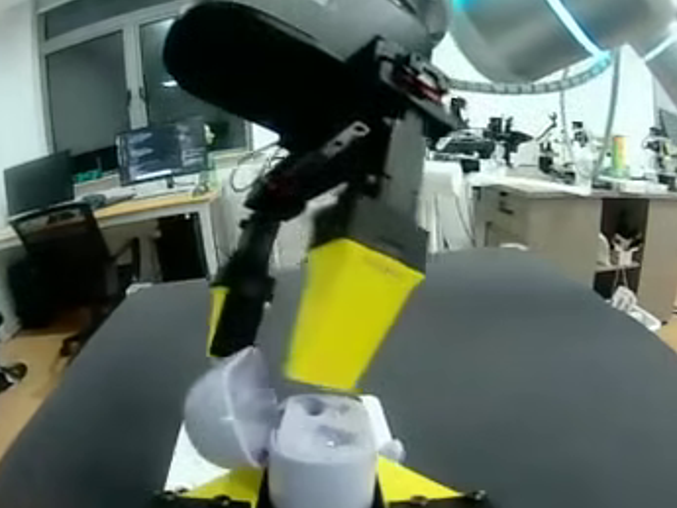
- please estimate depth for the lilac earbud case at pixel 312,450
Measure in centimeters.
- roughly 8.0 cm
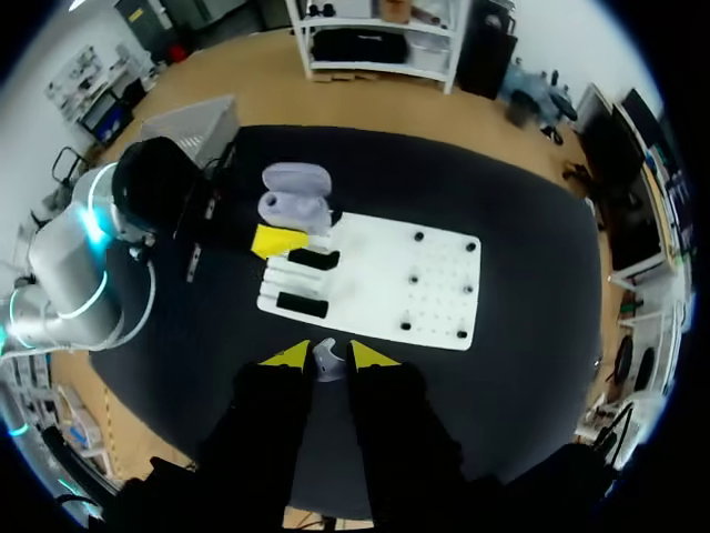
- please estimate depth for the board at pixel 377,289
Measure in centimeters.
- roughly 29.8 cm
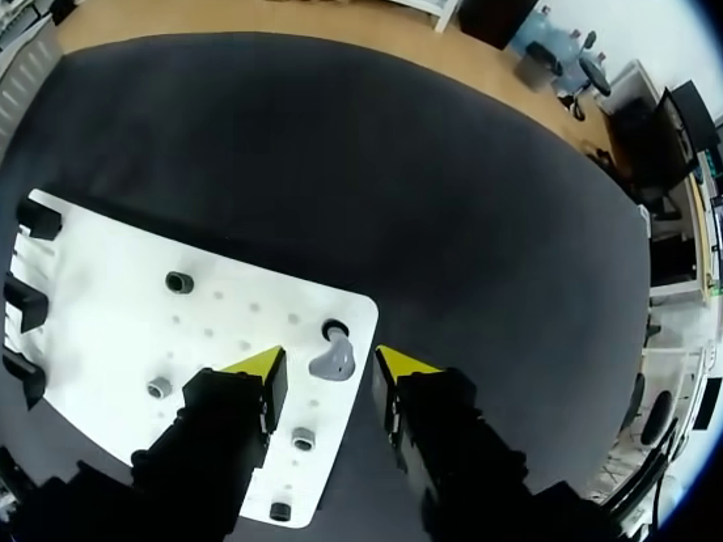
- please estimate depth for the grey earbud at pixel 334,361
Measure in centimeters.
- roughly 10.0 cm
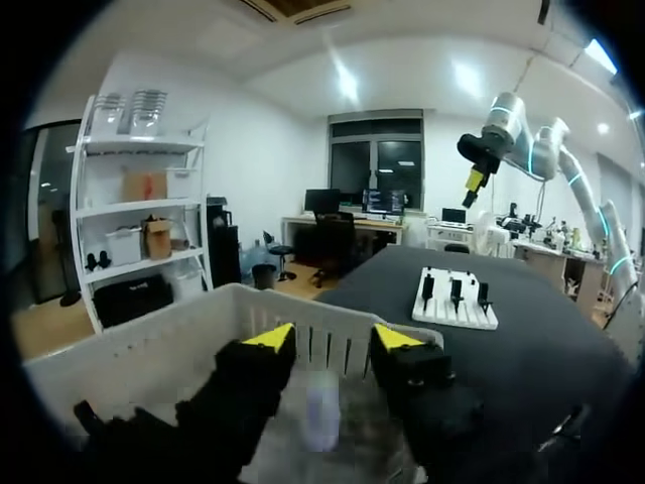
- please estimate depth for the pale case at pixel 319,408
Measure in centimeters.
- roughly 15.6 cm
